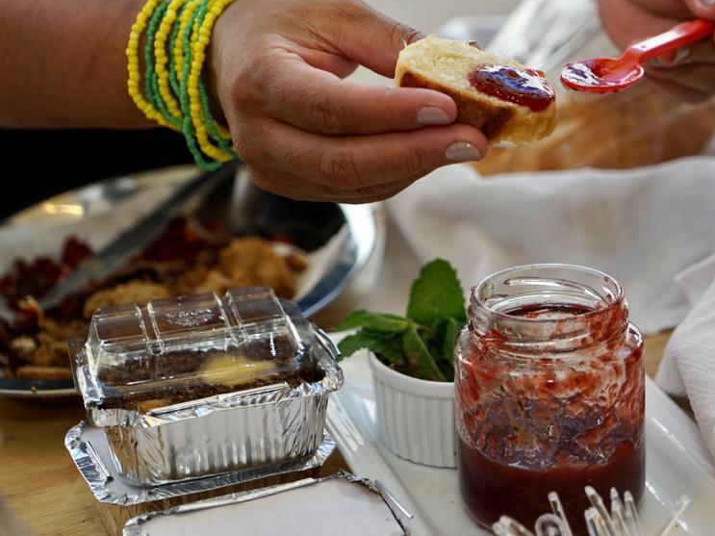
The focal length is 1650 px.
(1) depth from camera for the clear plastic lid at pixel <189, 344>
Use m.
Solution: About 0.689 metres
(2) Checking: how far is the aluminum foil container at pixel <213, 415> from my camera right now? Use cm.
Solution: About 66.3 centimetres
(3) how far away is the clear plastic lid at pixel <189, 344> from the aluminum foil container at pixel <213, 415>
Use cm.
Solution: About 4.0 centimetres
